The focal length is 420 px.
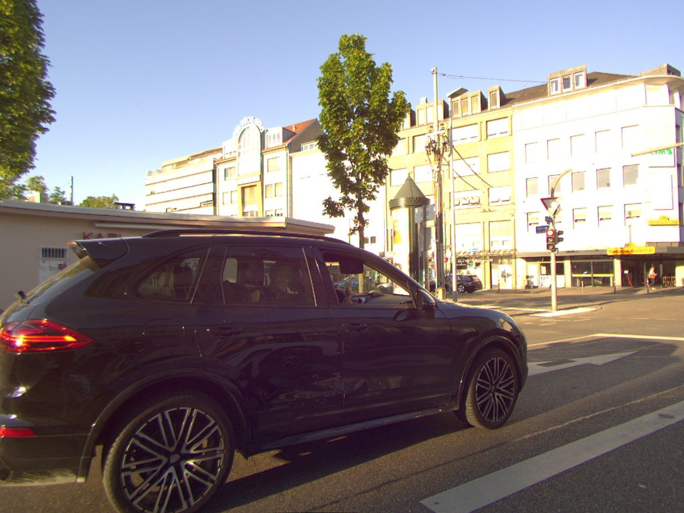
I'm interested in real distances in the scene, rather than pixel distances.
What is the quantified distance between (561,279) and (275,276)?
40.4 metres

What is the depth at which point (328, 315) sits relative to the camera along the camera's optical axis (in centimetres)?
357

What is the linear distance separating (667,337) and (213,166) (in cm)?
6023

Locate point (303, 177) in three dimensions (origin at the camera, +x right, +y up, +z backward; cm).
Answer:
(-497, 957, -5302)

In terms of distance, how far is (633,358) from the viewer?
7.17 metres

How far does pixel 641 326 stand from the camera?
36.1 ft

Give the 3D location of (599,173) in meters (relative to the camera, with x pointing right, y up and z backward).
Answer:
(23.70, 7.38, -40.23)

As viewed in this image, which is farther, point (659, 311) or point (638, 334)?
point (659, 311)

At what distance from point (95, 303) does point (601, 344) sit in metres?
8.89

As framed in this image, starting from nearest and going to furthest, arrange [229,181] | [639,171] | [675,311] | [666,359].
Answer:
[666,359]
[675,311]
[639,171]
[229,181]

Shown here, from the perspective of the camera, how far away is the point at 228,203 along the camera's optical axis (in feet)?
194

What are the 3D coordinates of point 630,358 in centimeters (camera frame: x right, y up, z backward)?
(465, -159, -706)

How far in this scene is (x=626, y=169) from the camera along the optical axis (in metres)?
38.8

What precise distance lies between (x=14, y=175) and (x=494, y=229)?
129ft

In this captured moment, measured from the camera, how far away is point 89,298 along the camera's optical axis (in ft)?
7.55

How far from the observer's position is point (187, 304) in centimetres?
258

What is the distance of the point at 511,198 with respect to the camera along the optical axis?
40247 mm

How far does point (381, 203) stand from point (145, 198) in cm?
4398

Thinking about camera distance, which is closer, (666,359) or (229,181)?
(666,359)

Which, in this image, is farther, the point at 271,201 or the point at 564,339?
the point at 271,201

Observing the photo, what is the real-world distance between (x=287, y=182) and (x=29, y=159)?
4570cm

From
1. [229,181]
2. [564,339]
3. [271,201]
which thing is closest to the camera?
[564,339]

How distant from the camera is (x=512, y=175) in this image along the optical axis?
132ft
